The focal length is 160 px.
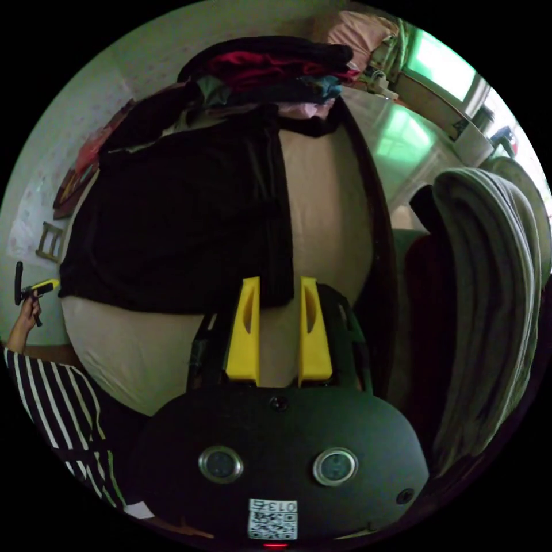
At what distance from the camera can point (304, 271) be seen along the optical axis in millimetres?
214

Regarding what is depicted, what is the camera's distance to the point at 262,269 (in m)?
0.214

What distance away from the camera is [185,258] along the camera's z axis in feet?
0.729

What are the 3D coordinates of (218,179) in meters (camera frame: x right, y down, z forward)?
(-0.104, -0.176, 0.236)

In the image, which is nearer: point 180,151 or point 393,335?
point 393,335

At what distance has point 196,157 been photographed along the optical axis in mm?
248

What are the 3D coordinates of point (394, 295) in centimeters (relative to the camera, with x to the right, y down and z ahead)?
(12.7, 1.5, 15.1)

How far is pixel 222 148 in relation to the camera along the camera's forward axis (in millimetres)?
247

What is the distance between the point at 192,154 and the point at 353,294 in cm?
40.1

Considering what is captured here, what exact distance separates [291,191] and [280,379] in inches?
10.91

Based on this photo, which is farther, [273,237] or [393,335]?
[273,237]

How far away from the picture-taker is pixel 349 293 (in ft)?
0.679

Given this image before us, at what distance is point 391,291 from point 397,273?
0.83 inches

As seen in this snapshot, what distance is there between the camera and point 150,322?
0.705 feet

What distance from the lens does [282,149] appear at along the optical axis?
251 millimetres

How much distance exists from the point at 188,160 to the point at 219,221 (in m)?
0.188

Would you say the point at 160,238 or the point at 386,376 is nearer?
the point at 386,376

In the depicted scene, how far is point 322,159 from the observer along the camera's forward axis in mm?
244

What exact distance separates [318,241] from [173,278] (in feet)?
0.737

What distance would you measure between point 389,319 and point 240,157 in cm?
34.1

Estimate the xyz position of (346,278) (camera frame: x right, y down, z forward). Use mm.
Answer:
(93, -5, 211)
